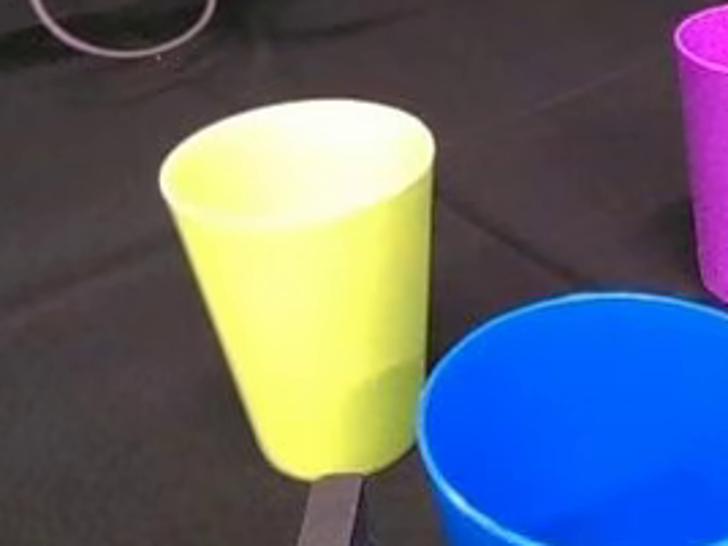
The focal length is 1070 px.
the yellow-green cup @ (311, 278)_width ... 5.3 cm
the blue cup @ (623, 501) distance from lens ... 21.5 cm
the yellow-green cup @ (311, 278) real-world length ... 9.5 cm
